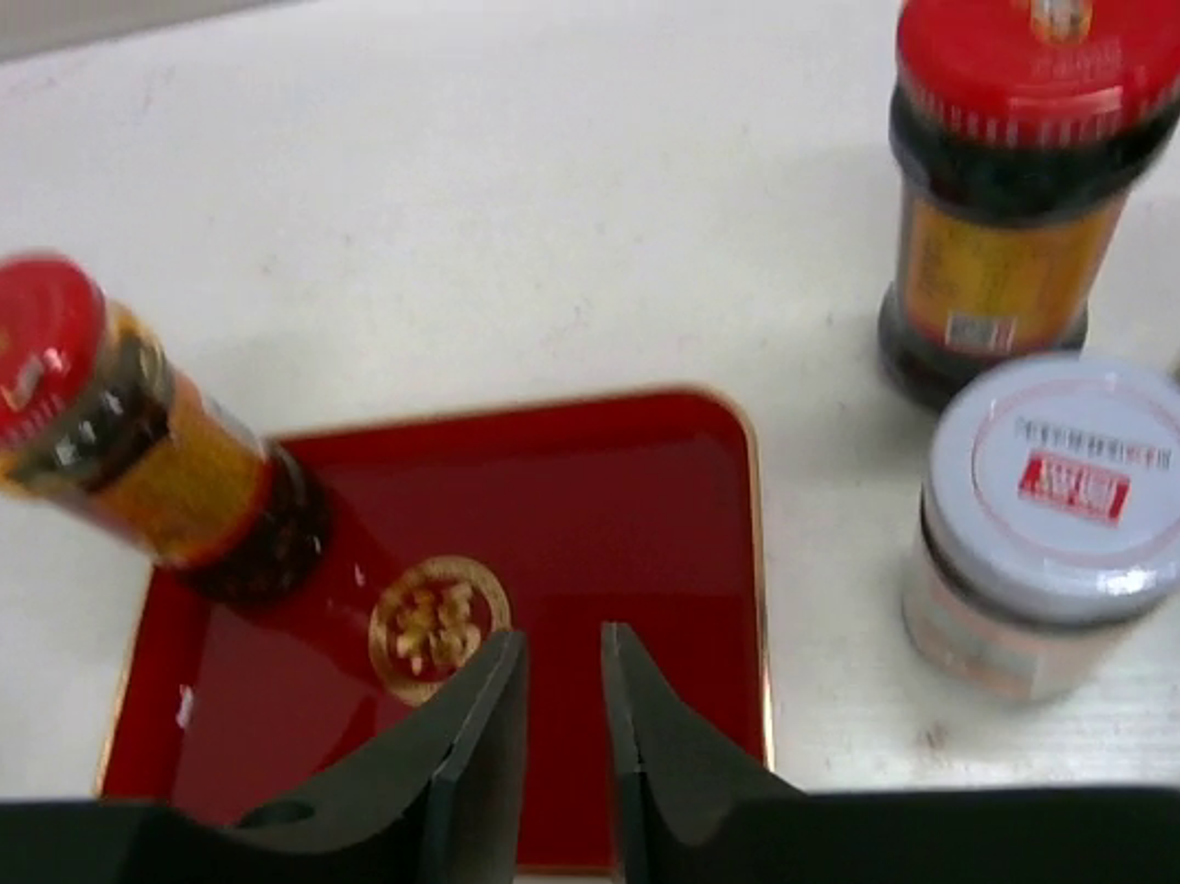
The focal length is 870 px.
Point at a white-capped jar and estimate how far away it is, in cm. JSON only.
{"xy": [1082, 477], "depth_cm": 18.7}
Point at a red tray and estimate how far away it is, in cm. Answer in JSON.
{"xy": [571, 516], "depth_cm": 32.1}
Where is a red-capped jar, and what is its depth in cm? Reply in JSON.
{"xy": [29, 378], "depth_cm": 22.2}
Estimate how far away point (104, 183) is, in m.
0.49
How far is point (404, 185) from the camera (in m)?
0.42
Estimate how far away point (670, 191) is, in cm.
37.9
